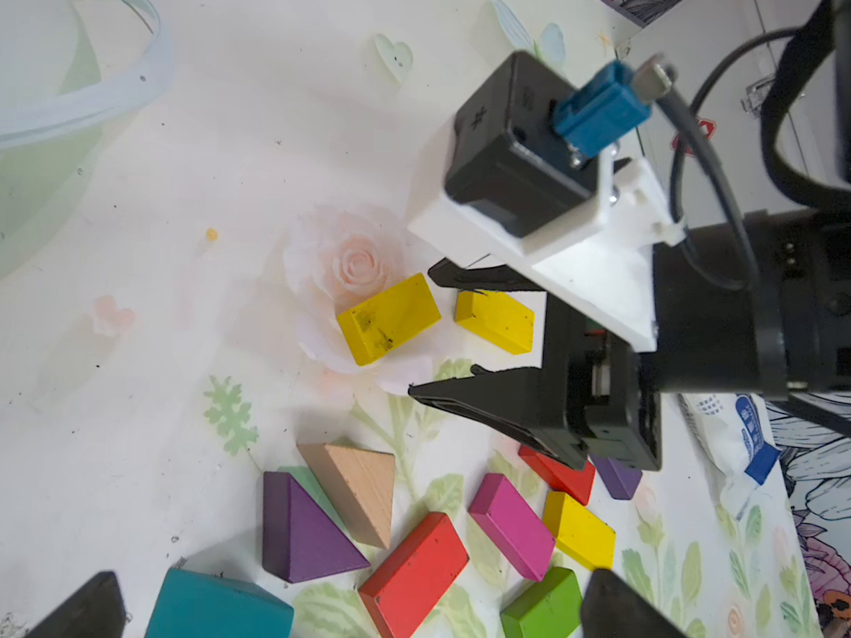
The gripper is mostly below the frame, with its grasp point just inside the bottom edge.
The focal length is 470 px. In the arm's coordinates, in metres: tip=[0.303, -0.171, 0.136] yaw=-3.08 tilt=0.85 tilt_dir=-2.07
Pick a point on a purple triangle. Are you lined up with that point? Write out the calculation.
Purple triangle: at (305, 547)
Going straight down, the gripper lands at: (201, 519)
Offset right in the image ≈ 0.037 m
Offset up in the image ≈ -0.010 m
Image right, in the arm's axes = (cos(yaw), sin(yaw)) = (cos(-3.08), sin(-3.08)) = (-0.998, -0.062)
Image up, in the arm's axes = (-sin(yaw), cos(yaw)) = (0.062, -0.998)
Move = offset right × image right + offset up × image up = 0.037 × (-0.998, -0.062) + (-0.010) × (0.062, -0.998) = (-0.038, 0.008) m
Goal = tip + move = (0.303, -0.171) + (-0.038, 0.008) = (0.265, -0.163) m
Distance to move = √((-0.038)² + 0.008²) = 0.039 m
Lined up (within 0.02 m)? 0.039 ≥ 0.02, so no
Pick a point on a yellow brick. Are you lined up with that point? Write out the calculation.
Yellow brick: at (389, 320)
Going straight down, the gripper lands at: (201, 519)
Offset right in the image ≈ 0.097 m
Offset up in the image ≈ 0.095 m
Image right, in the arm's axes = (cos(yaw), sin(yaw)) = (cos(-3.08), sin(-3.08)) = (-0.998, -0.062)
Image up, in the arm's axes = (-sin(yaw), cos(yaw)) = (0.062, -0.998)
Move = offset right × image right + offset up × image up = 0.097 × (-0.998, -0.062) + 0.095 × (0.062, -0.998) = (-0.091, -0.101) m
Goal = tip + move = (0.303, -0.171) + (-0.091, -0.101) = (0.212, -0.272) m
Distance to move = √((-0.091)² + (-0.101)²) = 0.136 m
Lined up (within 0.02 m)? 0.136 ≥ 0.02, so no
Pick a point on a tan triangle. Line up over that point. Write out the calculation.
Tan triangle: at (356, 474)
Going straight down, the gripper lands at: (201, 519)
Offset right in the image ≈ 0.063 m
Offset up in the image ≈ 0.017 m
Image right, in the arm's axes = (cos(yaw), sin(yaw)) = (cos(-3.08), sin(-3.08)) = (-0.998, -0.062)
Image up, in the arm's axes = (-sin(yaw), cos(yaw)) = (0.062, -0.998)
Move = offset right × image right + offset up × image up = 0.063 × (-0.998, -0.062) + 0.017 × (0.062, -0.998) = (-0.062, -0.021) m
Goal = tip + move = (0.303, -0.171) + (-0.062, -0.021) = (0.241, -0.192) m
Distance to move = √((-0.062)² + (-0.021)²) = 0.065 m
Lined up to begin with (within 0.02 m)? 0.065 ≥ 0.02, so no
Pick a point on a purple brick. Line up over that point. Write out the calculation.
Purple brick: at (506, 517)
Going straight down, the gripper lands at: (201, 519)
Offset right in the image ≈ 0.180 m
Offset up in the image ≈ -0.011 m
Image right, in the arm's axes = (cos(yaw), sin(yaw)) = (cos(-3.08), sin(-3.08)) = (-0.998, -0.062)
Image up, in the arm's axes = (-sin(yaw), cos(yaw)) = (0.062, -0.998)
Move = offset right × image right + offset up × image up = 0.180 × (-0.998, -0.062) + (-0.011) × (0.062, -0.998) = (-0.180, 0.000) m
Goal = tip + move = (0.303, -0.171) + (-0.180, 0.000) = (0.123, -0.171) m
Distance to move = √((-0.180)² + 0.000²) = 0.180 m
Lined up to begin with (within 0.02 m)? 0.180 ≥ 0.02, so no
